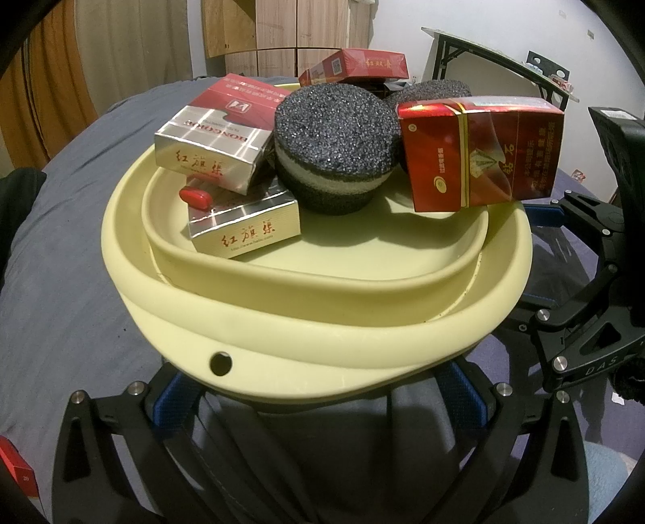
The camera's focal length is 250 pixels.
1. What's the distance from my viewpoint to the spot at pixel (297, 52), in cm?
Approx. 128.6 centimeters
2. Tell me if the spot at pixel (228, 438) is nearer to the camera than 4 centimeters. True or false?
False
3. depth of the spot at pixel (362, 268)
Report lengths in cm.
Approx. 12.7 centimeters
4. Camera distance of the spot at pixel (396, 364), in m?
Approx. 0.069 meters
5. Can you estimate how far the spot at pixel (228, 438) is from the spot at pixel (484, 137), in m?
Approx. 0.179 meters
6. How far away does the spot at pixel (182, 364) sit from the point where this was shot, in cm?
Approx. 6.8 centimeters
